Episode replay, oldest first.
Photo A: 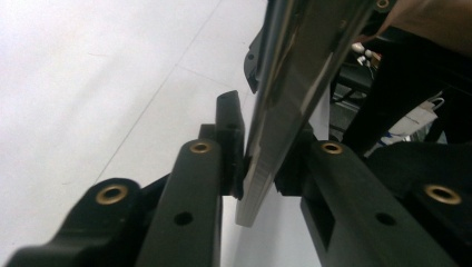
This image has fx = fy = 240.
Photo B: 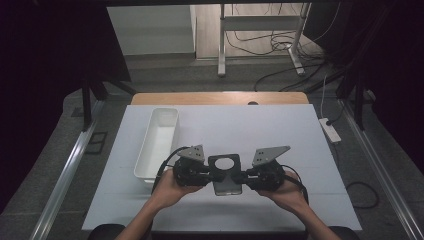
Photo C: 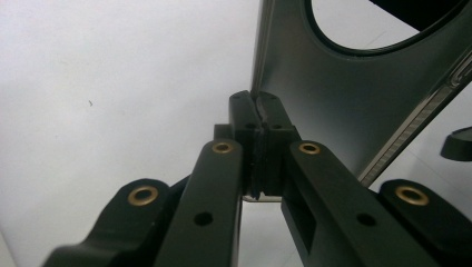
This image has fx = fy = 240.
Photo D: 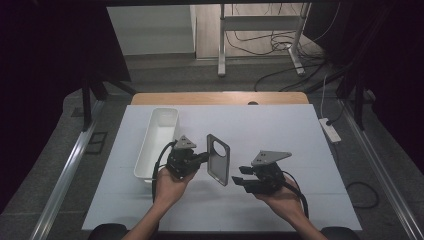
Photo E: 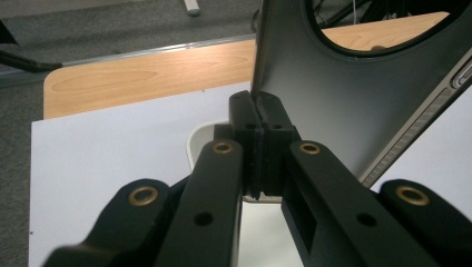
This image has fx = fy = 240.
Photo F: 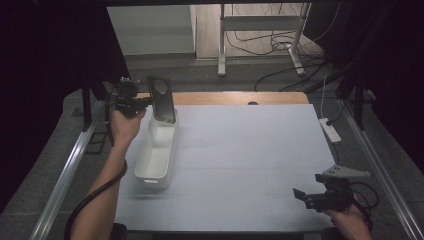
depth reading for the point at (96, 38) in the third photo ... 0.26 m
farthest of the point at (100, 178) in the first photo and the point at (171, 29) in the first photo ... the point at (171, 29) in the first photo
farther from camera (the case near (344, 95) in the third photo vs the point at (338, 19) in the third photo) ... the point at (338, 19) in the third photo
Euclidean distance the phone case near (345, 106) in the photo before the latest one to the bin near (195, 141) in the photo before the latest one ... 0.11 m
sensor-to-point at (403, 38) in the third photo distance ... 0.38 m
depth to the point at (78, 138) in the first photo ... 0.21 m
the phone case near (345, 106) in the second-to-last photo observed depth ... 0.14 m
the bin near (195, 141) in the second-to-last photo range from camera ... 0.19 m
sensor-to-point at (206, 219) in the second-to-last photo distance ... 0.06 m
